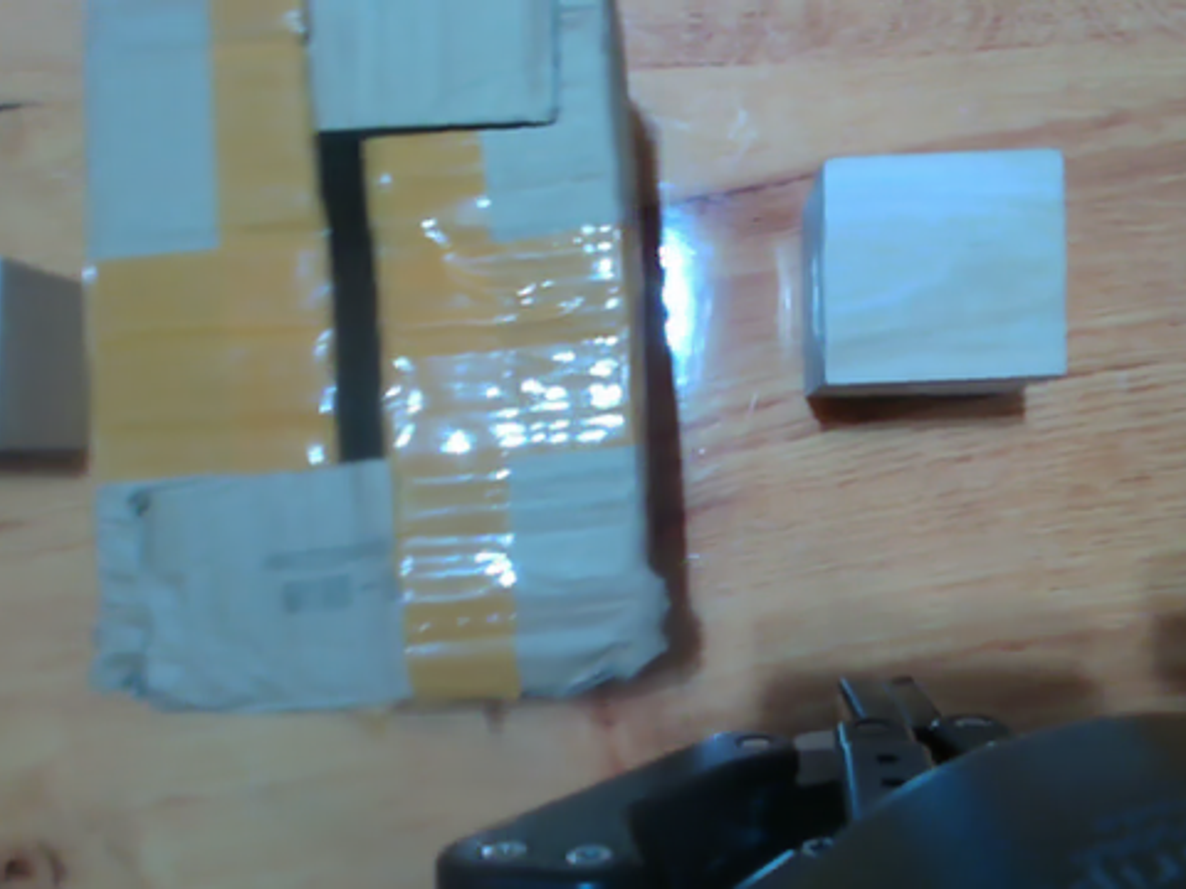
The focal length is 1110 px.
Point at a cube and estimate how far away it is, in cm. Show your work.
Pixel: (935, 225)
Edges: (933, 153), (936, 392)
Apparent size = √((936 − 933)² + (392 − 153)²) = 239 px
Physical size ≈ 6.1 cm
Depth = focal length × physical size ÷ apparent size = 1110 × 6.1 ÷ 239 = 28.3 cm
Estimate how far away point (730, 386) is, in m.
0.34
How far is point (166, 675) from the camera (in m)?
0.22
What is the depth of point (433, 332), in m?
0.23
